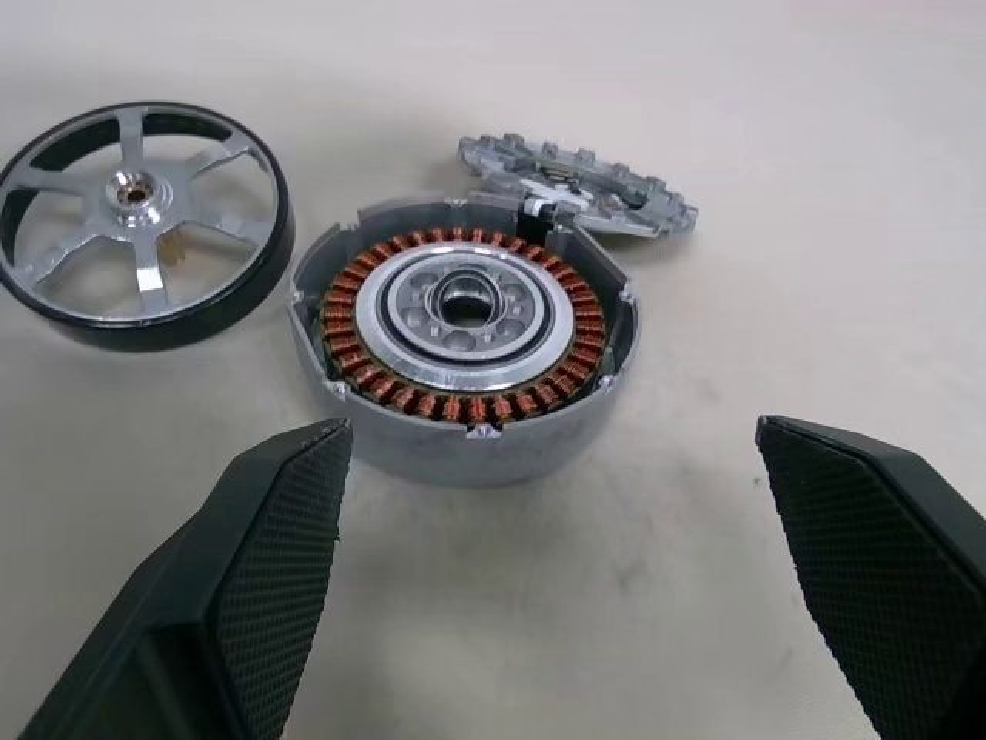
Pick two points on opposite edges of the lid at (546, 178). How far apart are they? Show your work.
True size ≈ 7.7 cm
Opposite edges: (458, 154), (695, 219)
Size in pixels = √((695 − 458)² + (219 − 154)²) = 246 px
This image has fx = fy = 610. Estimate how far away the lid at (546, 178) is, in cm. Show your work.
Depth = focal length × true size / size in pixels = 610 × 7.7 / 246 = 19.1 cm
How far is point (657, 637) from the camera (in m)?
0.120
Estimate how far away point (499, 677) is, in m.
0.114
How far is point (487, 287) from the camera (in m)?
0.167
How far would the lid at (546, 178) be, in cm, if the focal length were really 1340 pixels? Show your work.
Depth = focal length × true size / size in pixels = 1340 × 7.7 / 246 = 41.9 cm
